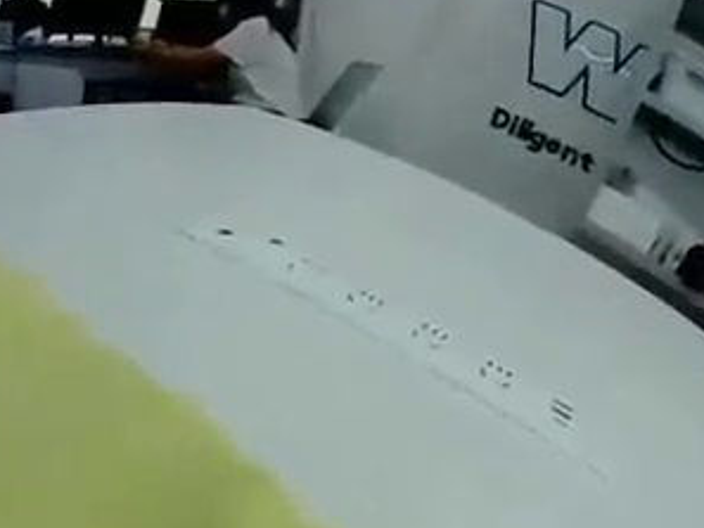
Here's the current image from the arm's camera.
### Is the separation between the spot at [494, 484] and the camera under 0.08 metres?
No.

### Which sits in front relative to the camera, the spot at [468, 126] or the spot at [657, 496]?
spot at [657, 496]

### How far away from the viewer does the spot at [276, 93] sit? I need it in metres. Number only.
1.944

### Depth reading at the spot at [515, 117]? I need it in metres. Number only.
2.294

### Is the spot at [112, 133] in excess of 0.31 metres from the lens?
Yes.

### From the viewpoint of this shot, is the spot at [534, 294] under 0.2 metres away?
No.

